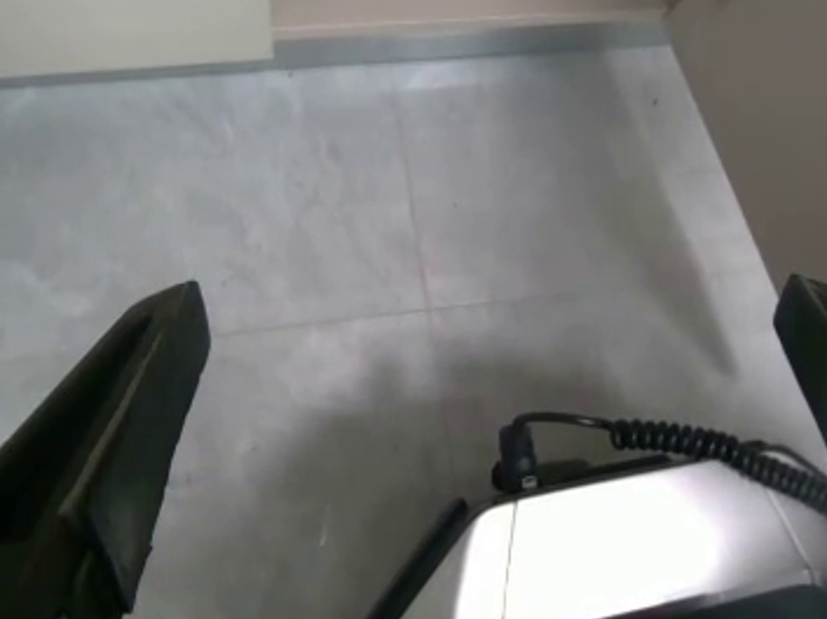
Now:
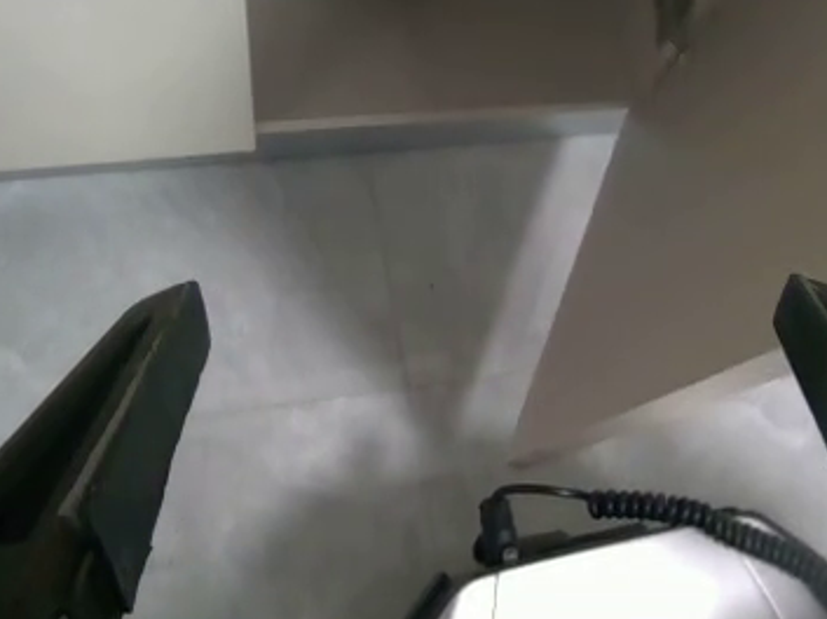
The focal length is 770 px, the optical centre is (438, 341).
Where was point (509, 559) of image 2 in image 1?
[528, 487]
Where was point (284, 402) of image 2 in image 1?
[303, 322]
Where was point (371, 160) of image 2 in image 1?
[395, 70]
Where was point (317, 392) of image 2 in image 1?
[336, 313]
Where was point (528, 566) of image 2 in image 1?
[546, 495]
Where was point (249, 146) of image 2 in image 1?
[266, 54]
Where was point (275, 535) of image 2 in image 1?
[293, 456]
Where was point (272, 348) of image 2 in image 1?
[291, 266]
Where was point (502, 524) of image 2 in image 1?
[522, 451]
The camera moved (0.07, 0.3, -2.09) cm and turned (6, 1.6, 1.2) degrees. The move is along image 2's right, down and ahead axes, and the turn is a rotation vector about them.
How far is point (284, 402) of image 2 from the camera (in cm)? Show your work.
Match in image 1: (303, 322)
Lens distortion: small
Corrected for the turn = (303, 322) rotated by (-6, -1.6, -1.2) degrees = (281, 406)
Parallax in y = 406 - 402 = 4 px, too small to triangulate
Depth ≈ 77.1 cm
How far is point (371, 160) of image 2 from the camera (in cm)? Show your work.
Match in image 1: (395, 70)
Lens distortion: small
Corrected for the turn = (395, 70) rotated by (-6, -1.6, -1.2) degrees = (370, 158)
Parallax in y = 158 - 160 = -2 px, too small to triangulate
Depth ≈ 85.2 cm
